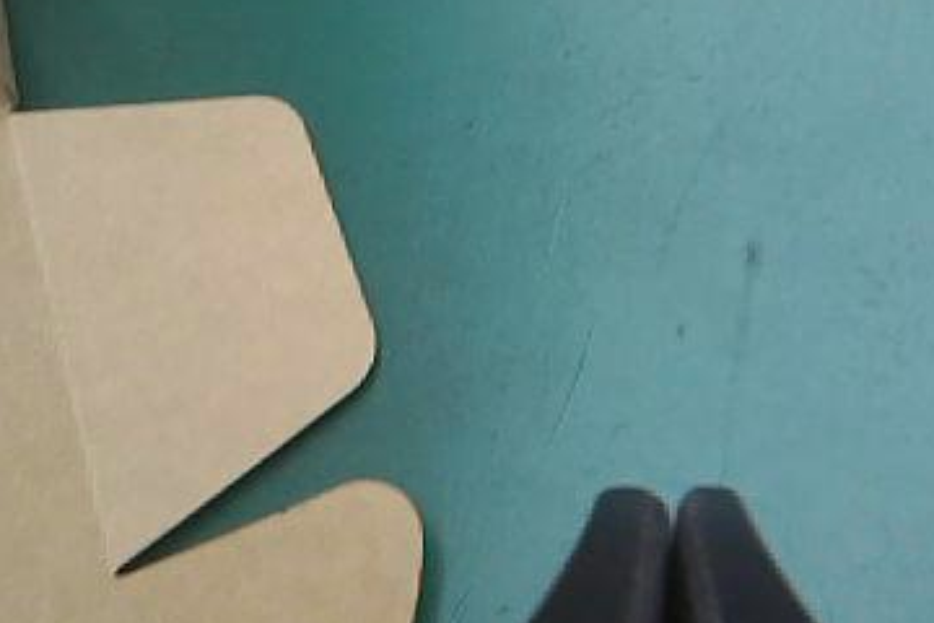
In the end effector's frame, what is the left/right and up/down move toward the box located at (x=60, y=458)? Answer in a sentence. The sideways and vertical offset from the gripper's axis to the box located at (x=60, y=458) is 199 millimetres to the left and 145 millimetres down.
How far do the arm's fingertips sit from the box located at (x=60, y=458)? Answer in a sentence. From the end effector fingertips to the box located at (x=60, y=458) it is 367 millimetres.
